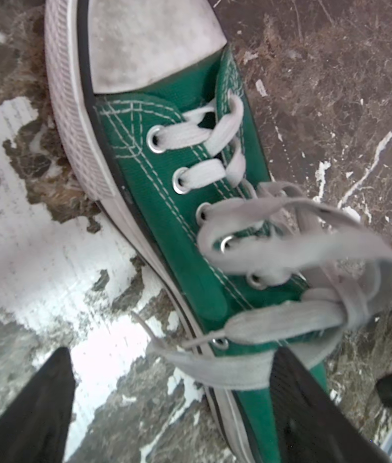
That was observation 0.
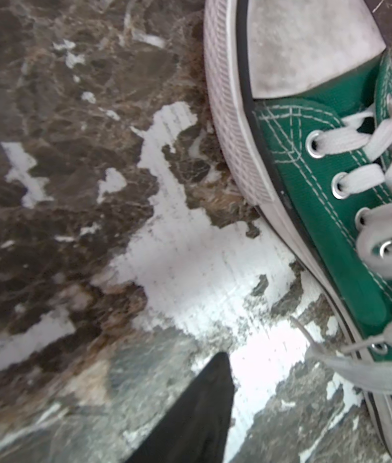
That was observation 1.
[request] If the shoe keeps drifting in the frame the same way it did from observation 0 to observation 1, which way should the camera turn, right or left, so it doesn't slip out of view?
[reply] right
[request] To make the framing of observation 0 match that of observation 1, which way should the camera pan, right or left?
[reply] left
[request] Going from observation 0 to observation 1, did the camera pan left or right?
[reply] left
